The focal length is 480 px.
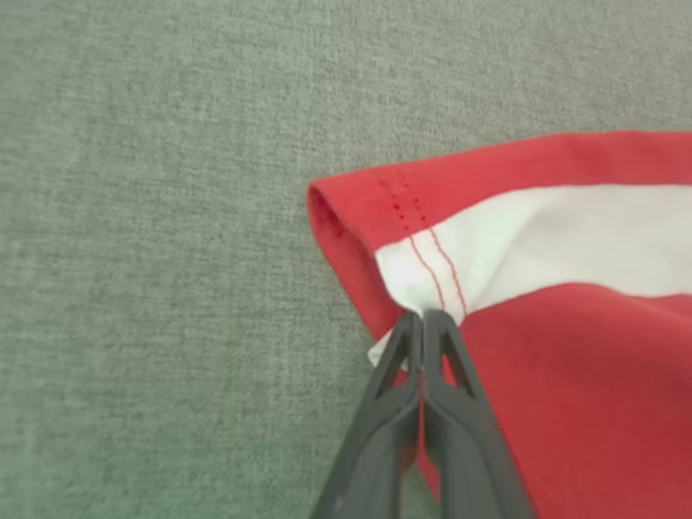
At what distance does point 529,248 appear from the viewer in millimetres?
125

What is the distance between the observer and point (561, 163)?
0.137m

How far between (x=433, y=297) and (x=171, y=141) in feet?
0.237

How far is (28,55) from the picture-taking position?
0.125 metres

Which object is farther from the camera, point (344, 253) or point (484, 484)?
point (344, 253)

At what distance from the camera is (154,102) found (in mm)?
125

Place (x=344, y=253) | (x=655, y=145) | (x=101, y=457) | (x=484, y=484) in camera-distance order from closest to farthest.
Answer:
(x=484, y=484), (x=101, y=457), (x=344, y=253), (x=655, y=145)

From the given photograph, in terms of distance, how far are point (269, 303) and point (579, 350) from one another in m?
0.078

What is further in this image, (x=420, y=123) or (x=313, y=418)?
(x=420, y=123)

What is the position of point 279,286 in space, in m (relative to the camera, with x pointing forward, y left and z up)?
(0.113, 0.015, -0.006)

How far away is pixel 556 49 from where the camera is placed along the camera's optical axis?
16.0cm

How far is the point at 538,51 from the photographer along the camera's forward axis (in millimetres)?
157

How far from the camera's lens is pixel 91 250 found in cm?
11.0

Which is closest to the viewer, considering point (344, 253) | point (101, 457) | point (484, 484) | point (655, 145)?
point (484, 484)

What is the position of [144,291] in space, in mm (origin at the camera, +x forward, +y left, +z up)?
(108, 43, -7)

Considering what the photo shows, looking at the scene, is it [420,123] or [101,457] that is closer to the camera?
[101,457]

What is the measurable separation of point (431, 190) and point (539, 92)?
0.058 meters

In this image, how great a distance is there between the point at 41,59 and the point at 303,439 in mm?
108

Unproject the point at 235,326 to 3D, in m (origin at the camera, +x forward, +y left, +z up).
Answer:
(0.109, 0.024, -0.015)

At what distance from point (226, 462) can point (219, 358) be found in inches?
0.86

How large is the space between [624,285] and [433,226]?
0.060 meters

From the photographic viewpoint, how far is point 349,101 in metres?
0.135

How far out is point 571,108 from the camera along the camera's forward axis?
0.150 metres
